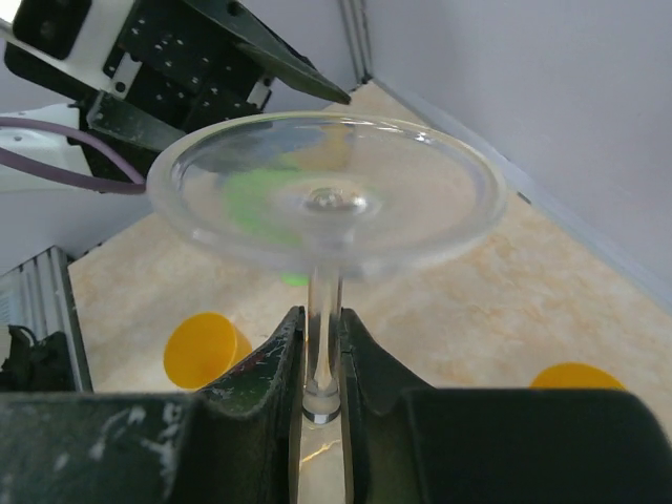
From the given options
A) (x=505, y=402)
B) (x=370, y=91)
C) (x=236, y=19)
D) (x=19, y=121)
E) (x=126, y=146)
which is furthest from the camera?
(x=370, y=91)

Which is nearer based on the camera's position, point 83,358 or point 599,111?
point 599,111

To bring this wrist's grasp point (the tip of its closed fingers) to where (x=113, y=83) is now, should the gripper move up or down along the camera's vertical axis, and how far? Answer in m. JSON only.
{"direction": "up", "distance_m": 0.121}

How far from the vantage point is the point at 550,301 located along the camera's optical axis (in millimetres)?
529

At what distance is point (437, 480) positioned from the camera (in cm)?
3.4

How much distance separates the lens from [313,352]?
0.122 meters

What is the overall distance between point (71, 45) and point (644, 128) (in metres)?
0.503

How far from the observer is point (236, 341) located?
1.381 ft

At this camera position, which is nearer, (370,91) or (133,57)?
(133,57)

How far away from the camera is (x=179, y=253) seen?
72.4 centimetres

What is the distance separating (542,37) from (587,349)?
370mm

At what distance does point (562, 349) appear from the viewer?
1.629 ft

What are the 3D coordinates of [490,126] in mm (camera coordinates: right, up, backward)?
(245, 204, -647)

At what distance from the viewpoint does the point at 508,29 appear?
50.4cm

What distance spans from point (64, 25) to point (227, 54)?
0.087 meters

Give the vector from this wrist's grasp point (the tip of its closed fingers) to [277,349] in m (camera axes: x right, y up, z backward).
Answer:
(-0.010, -0.002, 0.050)

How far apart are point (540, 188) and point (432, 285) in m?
0.225

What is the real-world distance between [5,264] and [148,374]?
0.429 metres

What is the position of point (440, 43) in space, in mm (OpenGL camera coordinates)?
(164, 332, -640)

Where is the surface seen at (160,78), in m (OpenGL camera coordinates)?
(-0.108, 0.109, -0.250)

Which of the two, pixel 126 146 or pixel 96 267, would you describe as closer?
pixel 126 146

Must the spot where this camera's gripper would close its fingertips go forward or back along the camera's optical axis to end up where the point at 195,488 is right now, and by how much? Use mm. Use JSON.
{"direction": "back", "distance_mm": 115}

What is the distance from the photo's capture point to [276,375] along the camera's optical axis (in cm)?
8.4

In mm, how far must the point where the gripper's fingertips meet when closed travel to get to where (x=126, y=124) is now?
171

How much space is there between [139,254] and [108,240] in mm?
167

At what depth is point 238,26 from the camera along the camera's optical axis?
0.752 feet

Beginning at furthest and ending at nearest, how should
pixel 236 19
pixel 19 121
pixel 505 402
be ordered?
pixel 19 121
pixel 236 19
pixel 505 402
